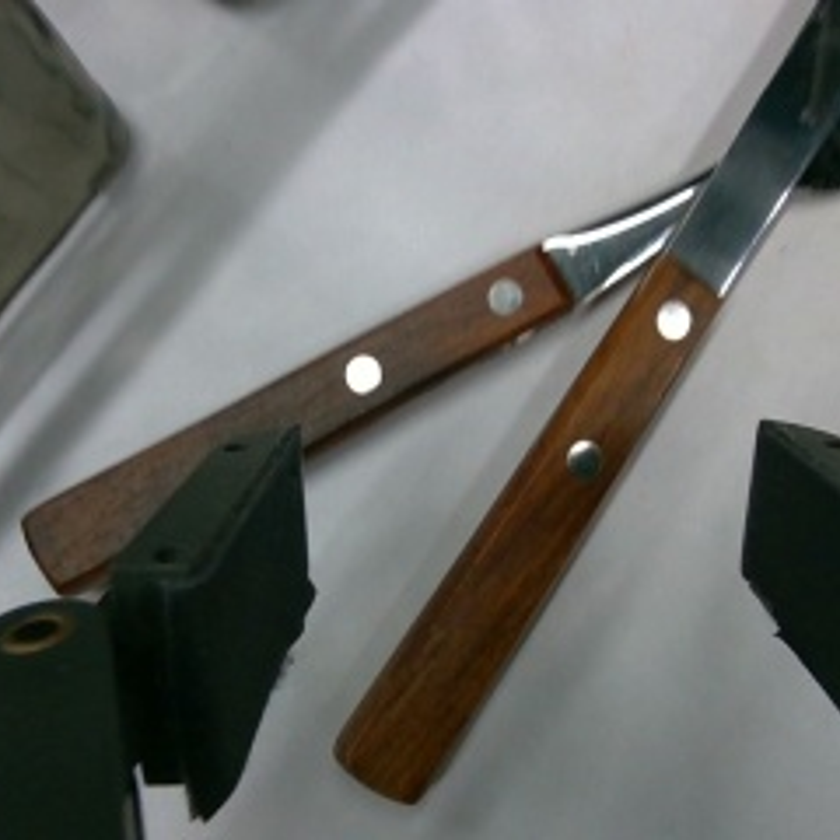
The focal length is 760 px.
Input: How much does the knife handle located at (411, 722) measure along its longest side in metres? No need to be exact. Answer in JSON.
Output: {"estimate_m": 0.10}
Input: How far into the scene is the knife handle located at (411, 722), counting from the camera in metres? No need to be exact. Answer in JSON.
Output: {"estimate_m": 0.12}
